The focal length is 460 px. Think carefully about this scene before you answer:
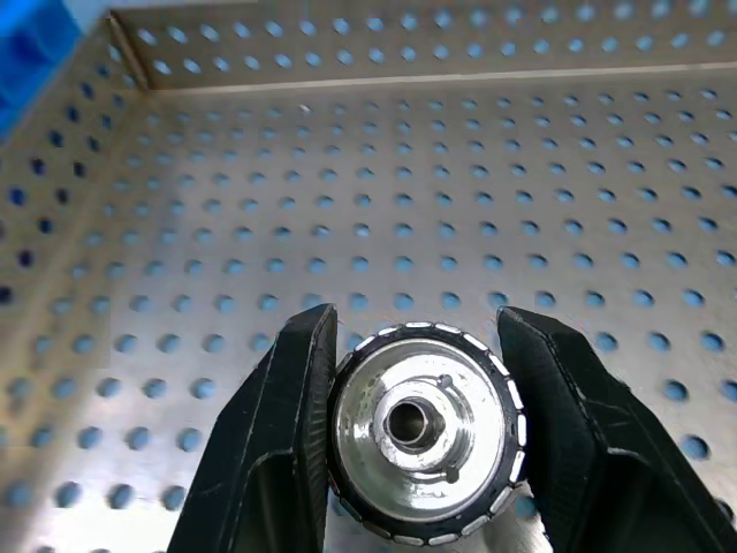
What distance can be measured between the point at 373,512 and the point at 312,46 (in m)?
0.211

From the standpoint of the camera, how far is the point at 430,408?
0.082 m

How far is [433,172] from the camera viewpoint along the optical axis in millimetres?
186

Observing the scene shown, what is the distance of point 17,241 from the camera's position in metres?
0.153

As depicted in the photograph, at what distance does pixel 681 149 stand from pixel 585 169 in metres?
0.042

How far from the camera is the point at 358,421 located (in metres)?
0.084

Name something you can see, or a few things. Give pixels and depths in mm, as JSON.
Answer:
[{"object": "shiny silver roller", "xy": [420, 429], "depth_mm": 81}]

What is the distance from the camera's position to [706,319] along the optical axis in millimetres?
140

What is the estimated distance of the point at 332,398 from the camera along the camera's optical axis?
86 millimetres

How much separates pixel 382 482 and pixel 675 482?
0.144ft

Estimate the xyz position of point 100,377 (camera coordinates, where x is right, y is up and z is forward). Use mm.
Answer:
(-84, -31, 145)

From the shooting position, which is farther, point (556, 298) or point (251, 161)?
point (251, 161)

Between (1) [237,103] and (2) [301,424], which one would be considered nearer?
(2) [301,424]

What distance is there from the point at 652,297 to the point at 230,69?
21.2cm

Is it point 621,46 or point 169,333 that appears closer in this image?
point 169,333

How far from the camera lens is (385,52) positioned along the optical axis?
21.8 cm

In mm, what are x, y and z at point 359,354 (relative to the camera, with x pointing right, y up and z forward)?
(0, -14, 89)

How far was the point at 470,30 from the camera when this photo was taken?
21.1cm
